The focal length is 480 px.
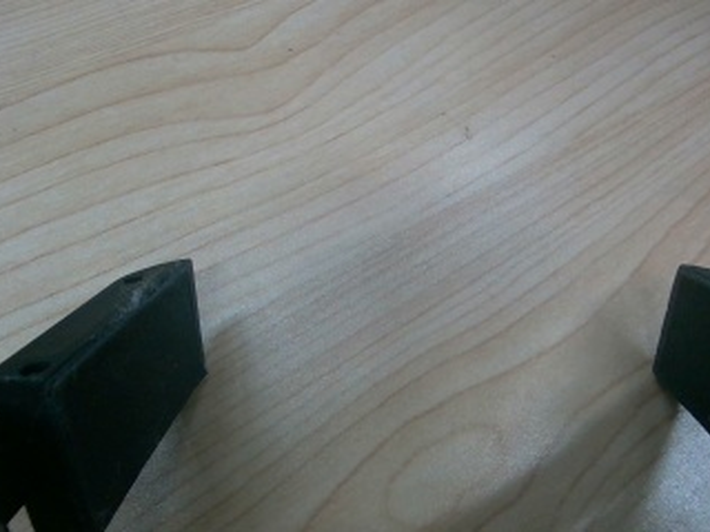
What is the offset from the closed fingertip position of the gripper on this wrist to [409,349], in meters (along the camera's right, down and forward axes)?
(-0.005, 0.009, -0.015)

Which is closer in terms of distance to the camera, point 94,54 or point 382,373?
point 382,373

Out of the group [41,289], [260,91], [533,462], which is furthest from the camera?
[260,91]

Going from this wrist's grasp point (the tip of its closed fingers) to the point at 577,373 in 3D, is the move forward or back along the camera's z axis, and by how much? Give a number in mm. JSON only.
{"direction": "back", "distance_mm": 19}

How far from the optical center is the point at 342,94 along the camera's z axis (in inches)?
5.04

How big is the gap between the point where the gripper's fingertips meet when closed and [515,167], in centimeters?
3.9

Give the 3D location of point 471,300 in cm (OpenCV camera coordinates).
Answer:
(2.5, 0.7, 10.1)

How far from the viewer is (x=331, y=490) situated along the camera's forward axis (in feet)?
0.29

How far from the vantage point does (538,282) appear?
0.10m

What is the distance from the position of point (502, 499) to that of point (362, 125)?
0.09m

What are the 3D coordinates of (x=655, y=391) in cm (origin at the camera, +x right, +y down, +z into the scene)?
(5.9, 2.5, 9.1)

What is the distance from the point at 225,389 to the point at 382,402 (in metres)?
0.03

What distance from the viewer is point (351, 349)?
99 mm

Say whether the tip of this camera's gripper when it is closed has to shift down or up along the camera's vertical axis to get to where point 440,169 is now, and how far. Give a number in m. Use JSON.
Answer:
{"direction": "up", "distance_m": 0.031}

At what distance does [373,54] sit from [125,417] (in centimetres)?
11.0

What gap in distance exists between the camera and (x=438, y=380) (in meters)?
0.10

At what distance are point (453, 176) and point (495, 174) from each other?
0.01m

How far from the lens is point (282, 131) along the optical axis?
0.12m

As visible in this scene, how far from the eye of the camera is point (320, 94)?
0.13 meters

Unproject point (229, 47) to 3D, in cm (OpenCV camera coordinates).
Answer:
(-3.5, -6.2, 13.7)

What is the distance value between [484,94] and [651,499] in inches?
3.92

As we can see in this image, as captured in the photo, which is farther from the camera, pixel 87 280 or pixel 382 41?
pixel 382 41

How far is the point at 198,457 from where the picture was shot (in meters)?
0.09

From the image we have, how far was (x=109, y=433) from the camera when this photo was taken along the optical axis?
65mm

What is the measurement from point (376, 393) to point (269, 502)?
2.7cm

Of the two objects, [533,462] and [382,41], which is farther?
[382,41]

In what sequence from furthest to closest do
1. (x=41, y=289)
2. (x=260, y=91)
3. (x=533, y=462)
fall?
(x=260, y=91) > (x=41, y=289) > (x=533, y=462)
